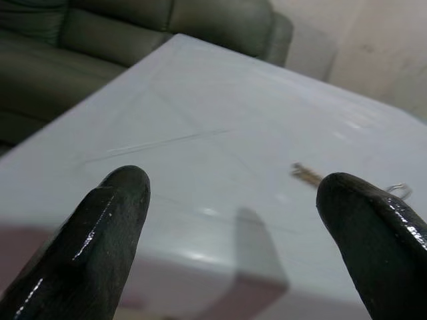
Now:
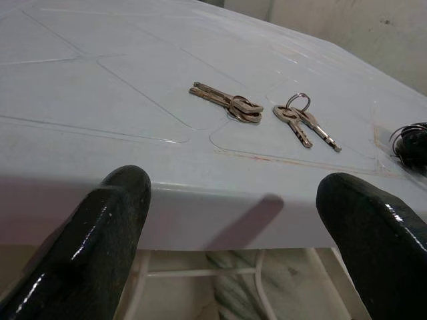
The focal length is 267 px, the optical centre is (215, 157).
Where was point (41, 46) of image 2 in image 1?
[171, 122]
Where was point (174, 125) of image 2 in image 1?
[289, 211]
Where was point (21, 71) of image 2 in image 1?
[165, 149]
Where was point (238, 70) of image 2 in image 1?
[324, 146]
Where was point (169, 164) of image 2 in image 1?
[298, 258]
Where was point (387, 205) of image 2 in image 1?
on the gripper
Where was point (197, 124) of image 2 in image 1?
[307, 211]
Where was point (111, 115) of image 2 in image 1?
[239, 198]
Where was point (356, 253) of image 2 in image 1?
on the gripper
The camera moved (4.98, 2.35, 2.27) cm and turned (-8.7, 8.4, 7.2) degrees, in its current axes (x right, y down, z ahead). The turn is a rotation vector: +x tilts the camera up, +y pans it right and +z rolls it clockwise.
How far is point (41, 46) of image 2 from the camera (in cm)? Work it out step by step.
In image 1: (171, 122)
Lens distortion: small
Without the rotation = (171, 122) rotated by (8.7, -8.4, -7.2) degrees = (120, 86)
Disparity in x = 120 - 41 = 79 px
Pixels from centre = 120 - 215 = -95 px
Depth = (focal length · move right - pixels from centre · move ahead) / disparity = (267 · 4.98 - (-95) · 2.27) / 79 = (1329.66 - (-215.65)) / 79 = 1545.31 / 79 = 19.6 cm
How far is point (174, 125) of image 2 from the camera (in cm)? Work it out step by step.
In image 1: (289, 211)
Lens distortion: small
Without the rotation = (289, 211) rotated by (8.7, -8.4, -7.2) degrees = (251, 162)
Disparity in x = 251 - 174 = 77 px
Pixels from centre = 251 - 215 = 36 px
Depth = (focal length · move right - pixels from centre · move ahead) / disparity = (267 · 4.98 - 36 · 2.27) / 77 = (1329.66 - 81.72) / 77 = 1247.94 / 77 = 16.2 cm
